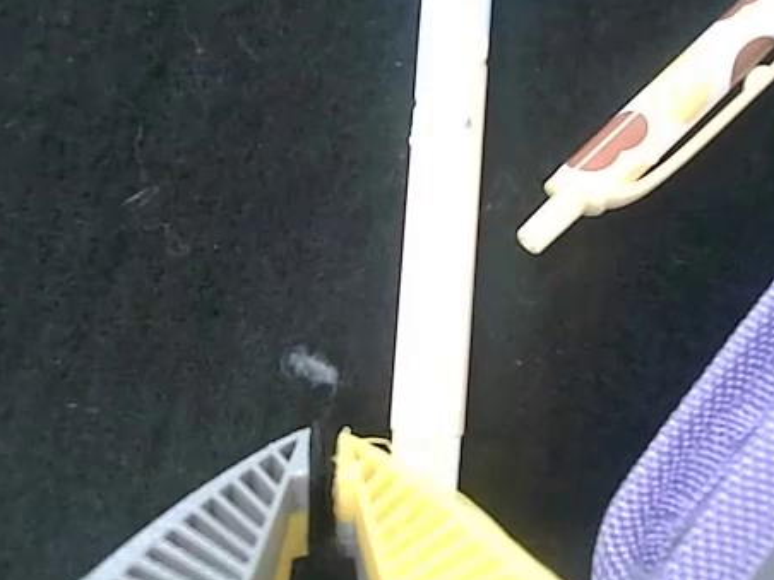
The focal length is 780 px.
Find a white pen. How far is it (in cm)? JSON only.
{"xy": [435, 182], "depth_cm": 13.5}
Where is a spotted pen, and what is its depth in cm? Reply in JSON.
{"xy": [704, 79], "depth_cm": 13.3}
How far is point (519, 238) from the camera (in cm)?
13.5
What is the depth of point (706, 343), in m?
0.135
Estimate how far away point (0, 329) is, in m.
0.130
